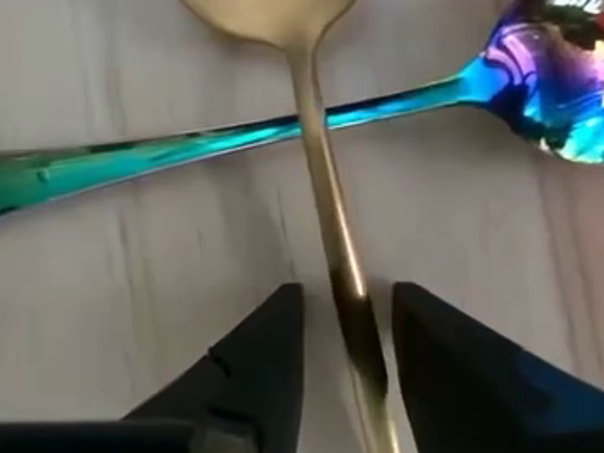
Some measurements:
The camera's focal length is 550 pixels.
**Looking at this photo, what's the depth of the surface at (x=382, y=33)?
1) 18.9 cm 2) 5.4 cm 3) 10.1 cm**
3)

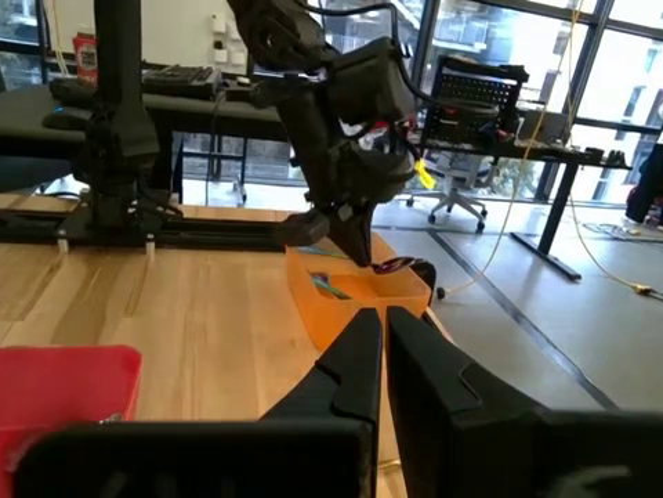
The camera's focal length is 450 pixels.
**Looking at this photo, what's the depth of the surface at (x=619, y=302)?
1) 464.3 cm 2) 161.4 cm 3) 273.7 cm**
3)

